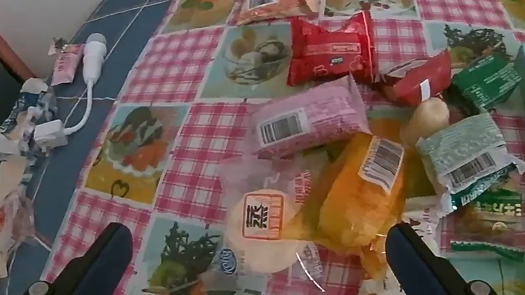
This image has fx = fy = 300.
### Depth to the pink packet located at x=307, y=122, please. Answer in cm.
22.1 centimeters

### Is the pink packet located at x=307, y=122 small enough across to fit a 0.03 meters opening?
nope

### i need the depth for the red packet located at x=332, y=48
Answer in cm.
25.1 centimeters

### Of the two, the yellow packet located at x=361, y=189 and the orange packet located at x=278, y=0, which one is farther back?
the orange packet

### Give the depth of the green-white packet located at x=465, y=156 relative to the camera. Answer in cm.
15.8 centimeters

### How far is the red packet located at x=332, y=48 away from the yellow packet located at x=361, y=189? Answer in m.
0.142 meters

